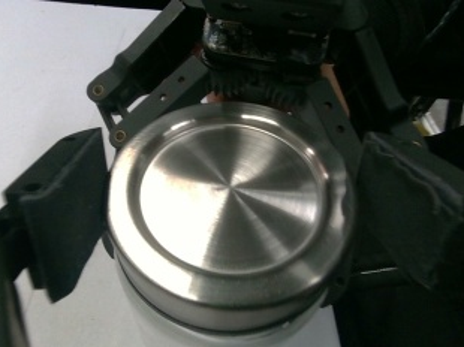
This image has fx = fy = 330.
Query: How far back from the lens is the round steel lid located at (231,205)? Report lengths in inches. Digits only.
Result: 3.5
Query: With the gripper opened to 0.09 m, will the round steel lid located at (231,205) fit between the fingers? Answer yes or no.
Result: Yes.
